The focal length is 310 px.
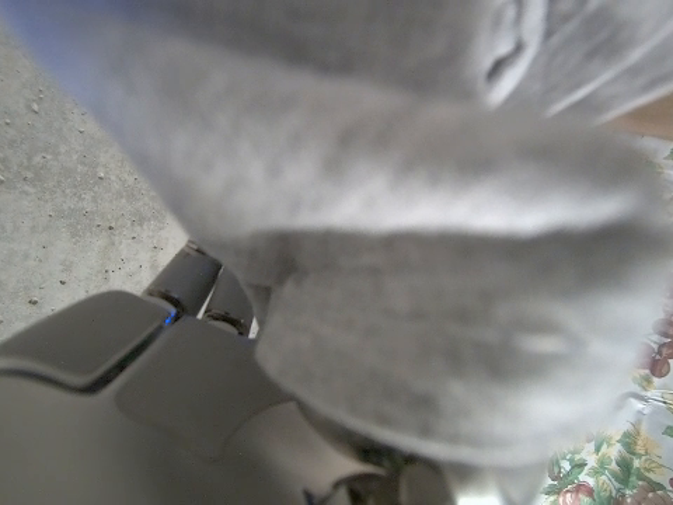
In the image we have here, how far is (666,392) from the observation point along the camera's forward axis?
0.53 m

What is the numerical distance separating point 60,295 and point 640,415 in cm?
84.5

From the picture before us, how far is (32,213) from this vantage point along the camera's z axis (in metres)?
0.26

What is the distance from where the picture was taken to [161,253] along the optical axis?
41.0cm

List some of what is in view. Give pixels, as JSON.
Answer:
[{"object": "shirt", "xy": [439, 253]}]

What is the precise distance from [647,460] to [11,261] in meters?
0.89

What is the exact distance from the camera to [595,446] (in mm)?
553

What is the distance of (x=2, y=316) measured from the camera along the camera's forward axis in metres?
0.26

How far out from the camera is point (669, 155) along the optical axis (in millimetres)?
497

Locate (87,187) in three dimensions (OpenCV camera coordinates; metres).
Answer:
(-0.248, -0.060, 0.296)

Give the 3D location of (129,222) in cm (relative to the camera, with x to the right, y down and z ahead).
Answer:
(-24.3, -3.2, 35.1)

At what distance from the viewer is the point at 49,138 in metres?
0.26

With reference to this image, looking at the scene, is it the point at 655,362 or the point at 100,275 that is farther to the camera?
the point at 655,362

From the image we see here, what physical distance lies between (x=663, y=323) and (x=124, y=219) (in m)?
0.80

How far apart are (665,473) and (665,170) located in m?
0.44

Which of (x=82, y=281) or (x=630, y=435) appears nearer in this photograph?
(x=82, y=281)

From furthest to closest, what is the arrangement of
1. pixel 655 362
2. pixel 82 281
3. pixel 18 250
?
pixel 655 362 > pixel 82 281 > pixel 18 250

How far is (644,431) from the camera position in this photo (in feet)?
1.76
